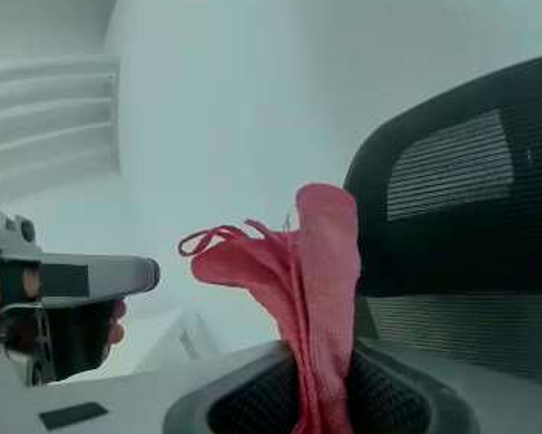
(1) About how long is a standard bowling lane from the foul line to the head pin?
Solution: It is 60 feet, or about 18.3 metres.
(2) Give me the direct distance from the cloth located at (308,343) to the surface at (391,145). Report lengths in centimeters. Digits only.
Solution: 15.8
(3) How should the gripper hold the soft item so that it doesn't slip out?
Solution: Pinch a thick, bunched-up part of the fabric firmly and keep the jaws closed while moving.
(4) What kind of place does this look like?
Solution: A room with pale walls
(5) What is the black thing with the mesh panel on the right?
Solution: It looks like the back of a mesh office chair.
